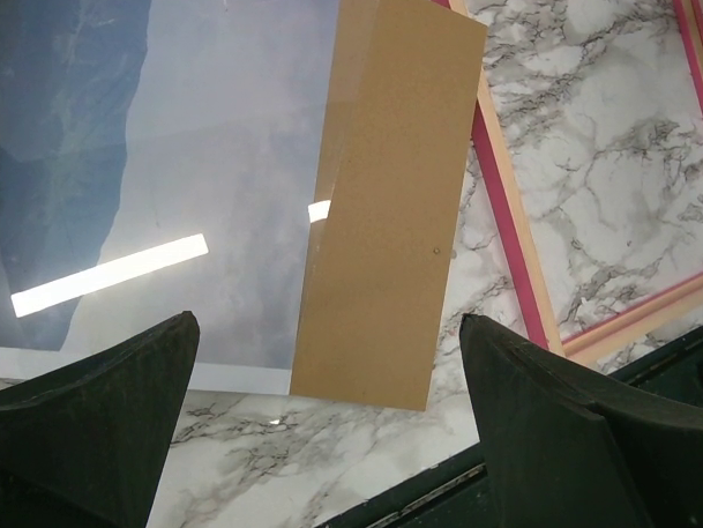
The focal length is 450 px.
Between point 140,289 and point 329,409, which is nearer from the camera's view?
point 140,289

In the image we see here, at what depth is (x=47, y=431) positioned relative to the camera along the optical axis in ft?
0.240

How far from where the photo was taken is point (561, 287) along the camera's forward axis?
0.397m

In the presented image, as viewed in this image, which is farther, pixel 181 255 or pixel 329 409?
pixel 329 409

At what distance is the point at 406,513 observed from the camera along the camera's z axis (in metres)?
0.326

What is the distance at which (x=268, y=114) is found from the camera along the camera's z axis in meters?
0.306

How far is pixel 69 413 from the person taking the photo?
79 mm

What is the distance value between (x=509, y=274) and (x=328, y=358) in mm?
172

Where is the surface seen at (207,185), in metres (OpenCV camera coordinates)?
(-0.092, -0.050, 0.288)

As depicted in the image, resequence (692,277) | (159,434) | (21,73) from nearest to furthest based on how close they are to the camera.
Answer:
(159,434) < (21,73) < (692,277)

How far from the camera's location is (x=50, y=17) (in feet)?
0.862

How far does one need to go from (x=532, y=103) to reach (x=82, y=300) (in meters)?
0.384

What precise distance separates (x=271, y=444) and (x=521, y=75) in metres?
0.365

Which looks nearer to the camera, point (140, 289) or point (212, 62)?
point (140, 289)

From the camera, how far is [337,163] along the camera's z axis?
0.322 meters

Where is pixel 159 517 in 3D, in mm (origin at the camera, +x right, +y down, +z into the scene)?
(-115, 151, 266)

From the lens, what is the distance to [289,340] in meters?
0.299

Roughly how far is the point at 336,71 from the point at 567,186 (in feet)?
0.762

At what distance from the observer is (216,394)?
11.11 inches

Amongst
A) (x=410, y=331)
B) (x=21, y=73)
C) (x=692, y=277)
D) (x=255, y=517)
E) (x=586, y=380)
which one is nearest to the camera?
(x=586, y=380)

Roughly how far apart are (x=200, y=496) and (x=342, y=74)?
0.982ft

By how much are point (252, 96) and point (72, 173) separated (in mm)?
121

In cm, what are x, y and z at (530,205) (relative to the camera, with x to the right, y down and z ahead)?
(15.5, -5.1, 39.1)
